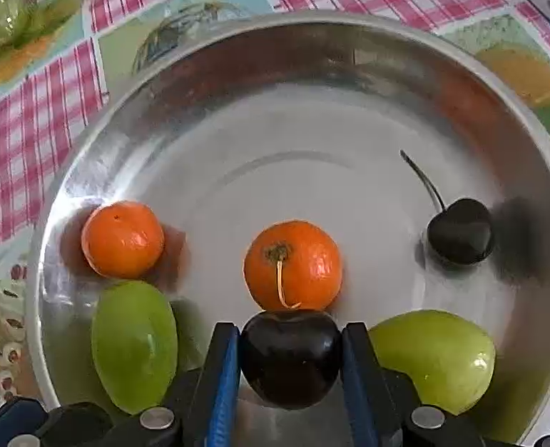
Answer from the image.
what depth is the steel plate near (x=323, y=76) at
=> 0.200 meters
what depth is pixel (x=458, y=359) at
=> 0.125 meters
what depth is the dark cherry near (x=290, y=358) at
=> 0.111 meters
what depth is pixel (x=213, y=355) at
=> 0.102 meters
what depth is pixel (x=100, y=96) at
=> 0.246 meters
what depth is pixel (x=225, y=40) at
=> 0.195 meters
